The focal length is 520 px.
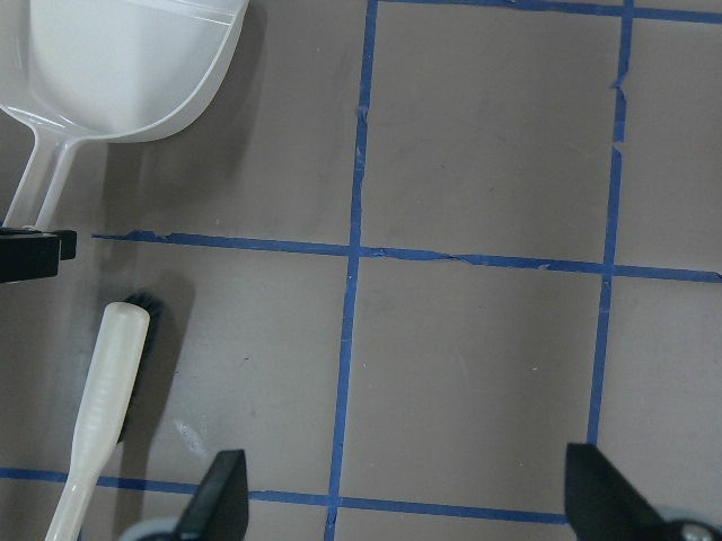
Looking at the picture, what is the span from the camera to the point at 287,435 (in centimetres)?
49.7

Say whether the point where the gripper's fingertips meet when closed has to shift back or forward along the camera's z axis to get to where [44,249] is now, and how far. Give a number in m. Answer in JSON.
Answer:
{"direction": "forward", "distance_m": 0.192}

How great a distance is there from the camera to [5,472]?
19.91 inches

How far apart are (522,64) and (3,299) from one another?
0.538 m

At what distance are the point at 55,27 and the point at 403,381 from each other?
1.541 ft

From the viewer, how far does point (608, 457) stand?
0.490 meters

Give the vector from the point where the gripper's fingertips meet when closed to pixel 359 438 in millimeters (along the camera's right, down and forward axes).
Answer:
(-16, 102, 335)

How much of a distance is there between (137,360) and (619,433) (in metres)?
0.443

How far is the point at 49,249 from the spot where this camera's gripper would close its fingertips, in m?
0.307

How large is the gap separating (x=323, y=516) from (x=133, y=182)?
0.365 m

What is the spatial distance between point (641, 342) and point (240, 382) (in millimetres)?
376

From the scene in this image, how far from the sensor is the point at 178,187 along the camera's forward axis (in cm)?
49.5

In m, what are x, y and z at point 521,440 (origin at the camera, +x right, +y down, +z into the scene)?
(0.148, 0.159, 0.491)

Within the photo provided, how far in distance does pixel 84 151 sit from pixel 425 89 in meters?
0.328

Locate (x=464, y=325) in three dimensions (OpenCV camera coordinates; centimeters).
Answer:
(9.4, 5.1, 49.0)

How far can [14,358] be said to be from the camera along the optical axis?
19.81 inches

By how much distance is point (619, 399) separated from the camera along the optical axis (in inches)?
19.22

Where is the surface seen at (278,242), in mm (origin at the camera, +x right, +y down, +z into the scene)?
(-80, -26, 493)

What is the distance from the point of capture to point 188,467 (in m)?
0.500

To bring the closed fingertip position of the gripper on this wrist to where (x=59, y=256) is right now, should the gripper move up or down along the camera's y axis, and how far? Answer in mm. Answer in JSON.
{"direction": "up", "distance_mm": 67}

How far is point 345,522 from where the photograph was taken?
0.497 meters

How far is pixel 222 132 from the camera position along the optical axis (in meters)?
0.493
